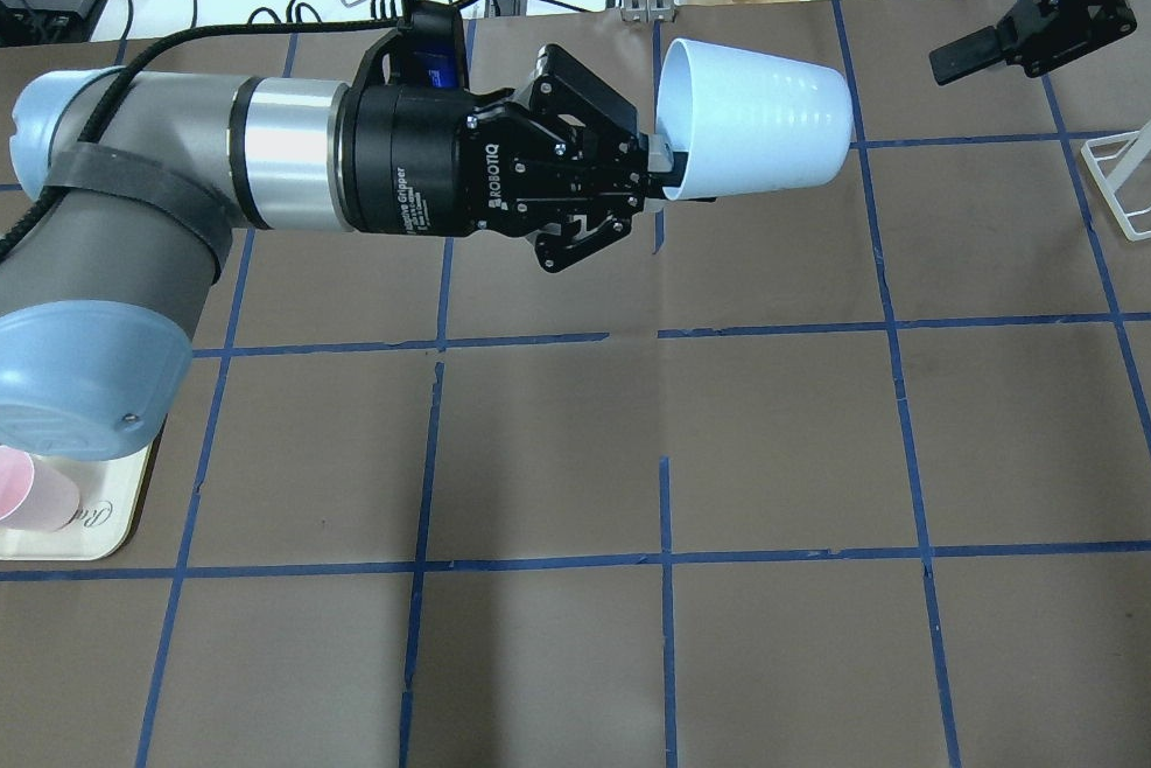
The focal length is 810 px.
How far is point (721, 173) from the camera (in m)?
0.386
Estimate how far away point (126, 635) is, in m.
0.781
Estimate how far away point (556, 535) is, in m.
0.799
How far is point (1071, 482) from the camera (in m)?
0.797
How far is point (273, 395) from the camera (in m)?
0.877
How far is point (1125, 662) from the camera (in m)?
0.728
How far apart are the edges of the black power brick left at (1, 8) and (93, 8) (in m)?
0.123
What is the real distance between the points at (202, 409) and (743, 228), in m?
0.626
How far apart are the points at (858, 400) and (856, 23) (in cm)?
51.5
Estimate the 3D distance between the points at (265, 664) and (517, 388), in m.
0.352
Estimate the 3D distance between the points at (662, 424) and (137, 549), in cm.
54.1
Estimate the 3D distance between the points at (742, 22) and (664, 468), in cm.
59.9
